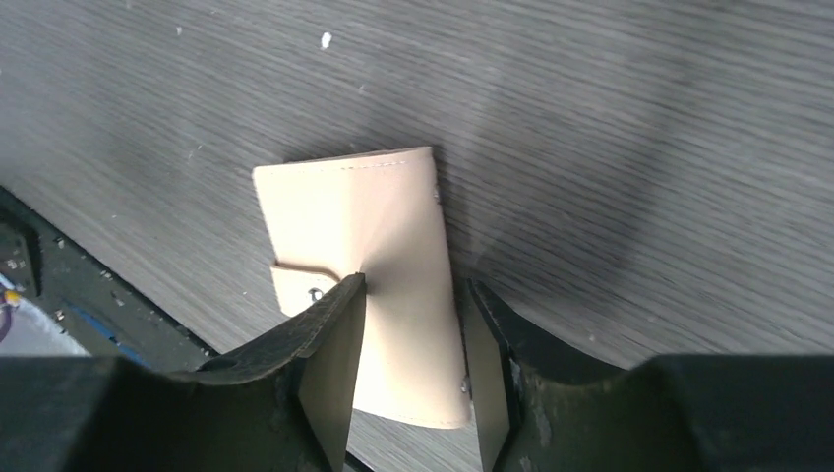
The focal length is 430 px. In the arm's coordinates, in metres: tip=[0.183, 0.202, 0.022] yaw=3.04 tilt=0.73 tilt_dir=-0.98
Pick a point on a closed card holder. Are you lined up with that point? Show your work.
Closed card holder: pixel (359, 206)
Where the gripper would land if it went straight down: (410, 285)
Gap right in the picture ≈ -0.016 m
Gap up in the picture ≈ 0.029 m
Picture right, in the arm's axes = (cos(yaw), sin(yaw)) = (cos(3.04), sin(3.04)) = (-0.995, 0.101)
Picture up, in the arm's axes = (-sin(yaw), cos(yaw)) = (-0.101, -0.995)
Move = gap right × picture right + gap up × picture up = -0.016 × (-0.995, 0.101) + 0.029 × (-0.101, -0.995) = (0.013, -0.030) m
Goal = tip + move = (0.183, 0.202) + (0.013, -0.030) = (0.196, 0.172) m
Length of the move = √(0.013² + (-0.030)²) = 0.033 m
Lined up (within 0.02 m)? 0.033 ≥ 0.02, so no
